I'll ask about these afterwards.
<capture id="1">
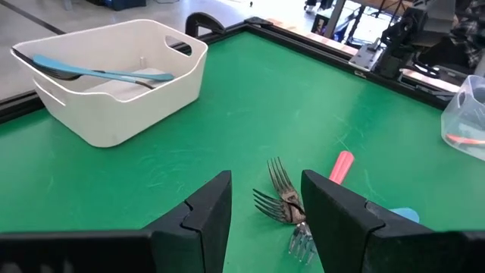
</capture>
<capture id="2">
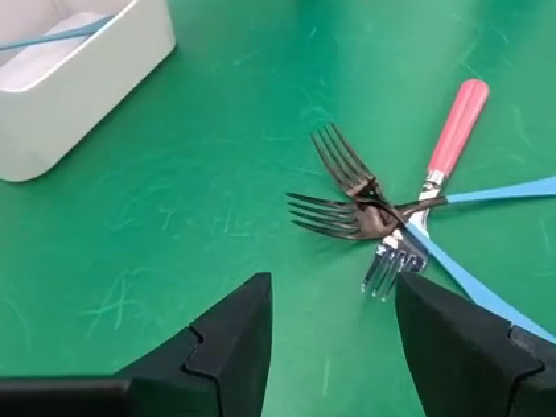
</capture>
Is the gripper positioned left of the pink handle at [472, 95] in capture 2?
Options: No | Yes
Yes
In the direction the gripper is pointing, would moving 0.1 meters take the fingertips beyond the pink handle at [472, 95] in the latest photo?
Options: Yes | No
No
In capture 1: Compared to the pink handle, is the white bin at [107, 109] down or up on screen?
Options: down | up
up
